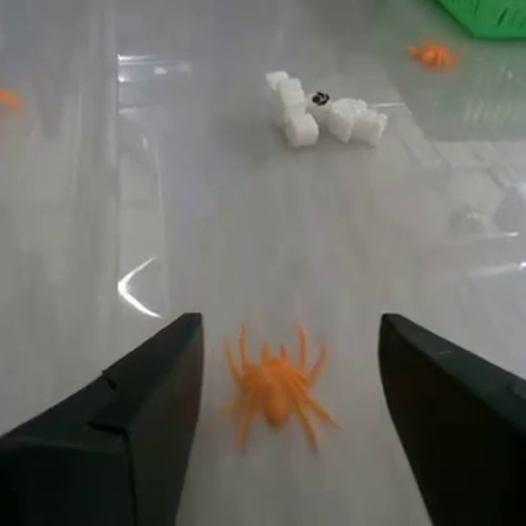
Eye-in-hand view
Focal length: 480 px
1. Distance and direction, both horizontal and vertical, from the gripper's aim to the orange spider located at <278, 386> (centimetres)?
To face the orange spider located at <278, 386> head-on, the hand should translate 0.5 cm to the left and 1.5 cm down.
